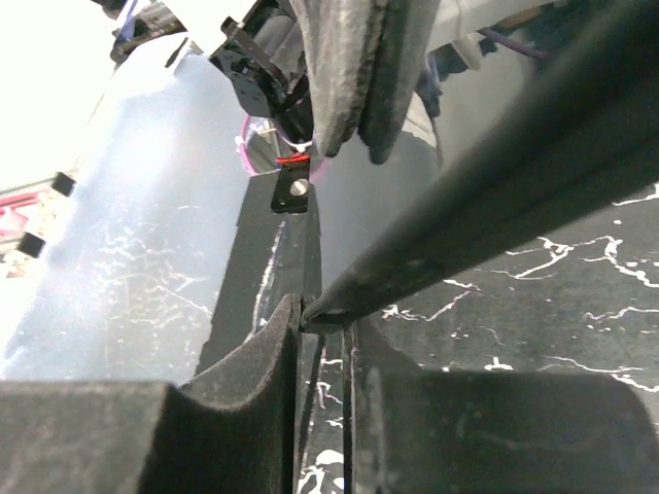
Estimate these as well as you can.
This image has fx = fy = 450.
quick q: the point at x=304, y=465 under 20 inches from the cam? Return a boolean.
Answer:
True
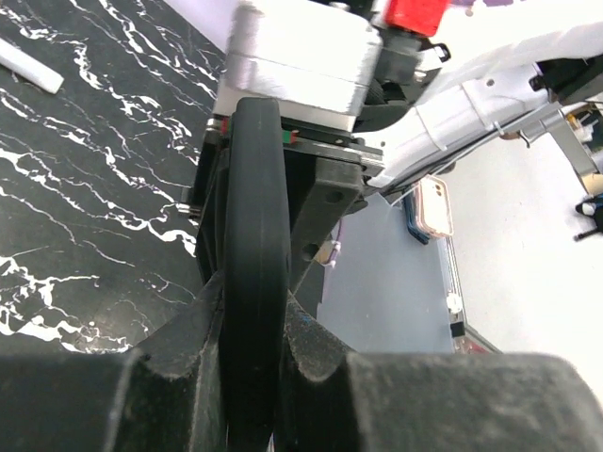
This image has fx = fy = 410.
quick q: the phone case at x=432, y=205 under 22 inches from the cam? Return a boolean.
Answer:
False
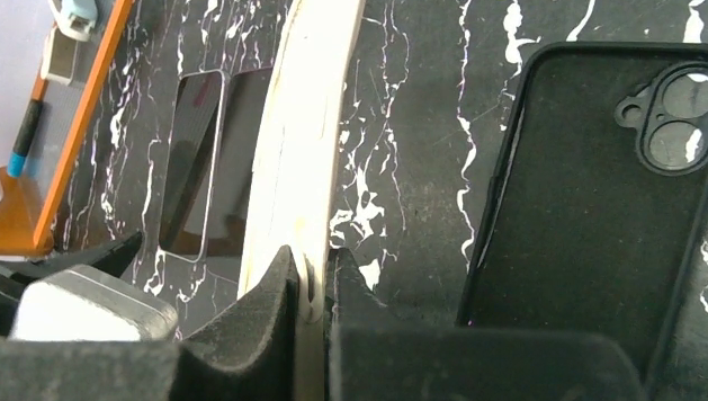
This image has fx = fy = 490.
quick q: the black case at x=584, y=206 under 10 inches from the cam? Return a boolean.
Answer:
True
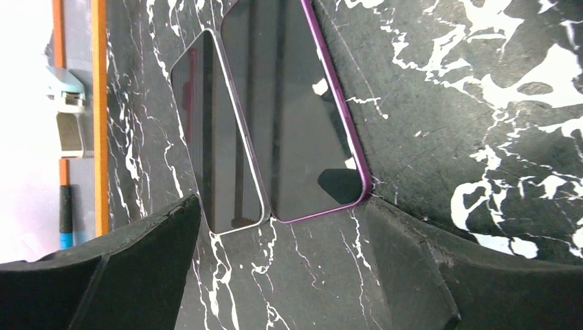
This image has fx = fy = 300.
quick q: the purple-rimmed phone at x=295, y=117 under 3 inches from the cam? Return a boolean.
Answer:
False
